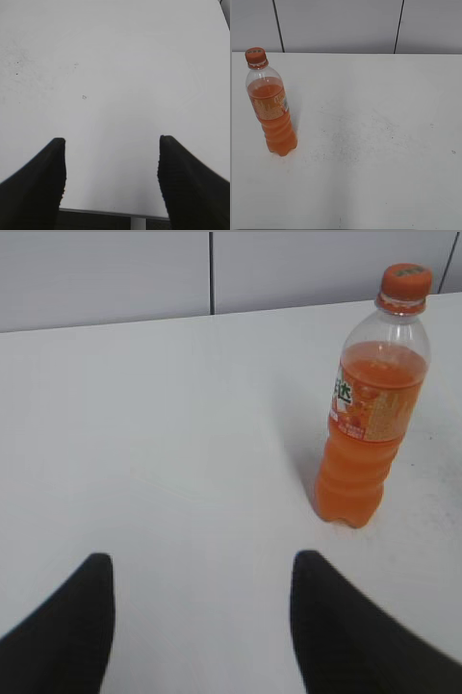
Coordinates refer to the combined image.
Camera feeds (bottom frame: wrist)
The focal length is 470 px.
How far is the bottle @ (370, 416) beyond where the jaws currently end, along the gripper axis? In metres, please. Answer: 0.234 metres.
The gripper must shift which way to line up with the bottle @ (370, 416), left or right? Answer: Right.
